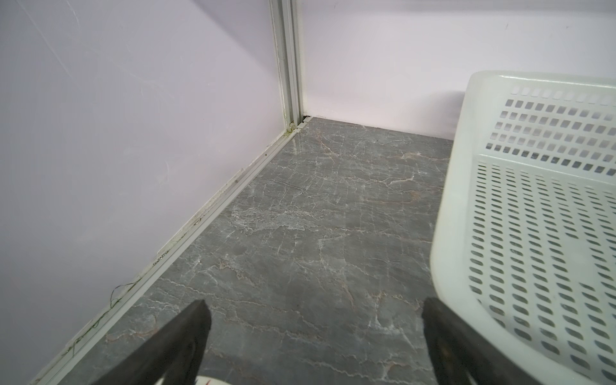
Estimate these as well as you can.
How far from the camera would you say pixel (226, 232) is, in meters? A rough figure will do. It's roughly 0.25 meters from the lens.
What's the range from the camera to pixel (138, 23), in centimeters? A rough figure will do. It's about 21 centimeters away.
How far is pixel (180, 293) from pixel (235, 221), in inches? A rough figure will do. It comes to 3 inches.
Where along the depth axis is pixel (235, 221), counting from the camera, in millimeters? Around 264 millimeters.
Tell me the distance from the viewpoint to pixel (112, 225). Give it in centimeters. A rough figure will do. 23 centimeters from the camera.
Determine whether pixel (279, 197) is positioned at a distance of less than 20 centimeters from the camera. No.
